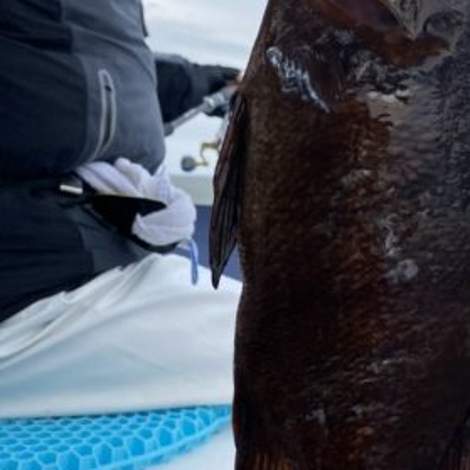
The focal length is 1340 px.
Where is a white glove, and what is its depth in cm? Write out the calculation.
Location: (145, 187)
Edges: (85, 164), (192, 231)
Apparent size = sqrt((192 - 85)^2 + (231 - 164)^2) = 126 px
True size: about 14.6 cm
Depth = focal length * true size / apparent size = 1340 * 14.6 / 126 = 155.3 cm
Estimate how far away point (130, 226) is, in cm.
151.1
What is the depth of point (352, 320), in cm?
96.1
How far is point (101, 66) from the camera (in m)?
1.456
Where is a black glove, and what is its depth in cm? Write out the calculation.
Location: (187, 85)
Edges: (159, 90), (238, 74)
Apparent size = sqrt((238 - 159)^2 + (90 - 74)^2) = 81 px
True size: about 12.6 cm
Depth = focal length * true size / apparent size = 1340 * 12.6 / 81 = 208.4 cm
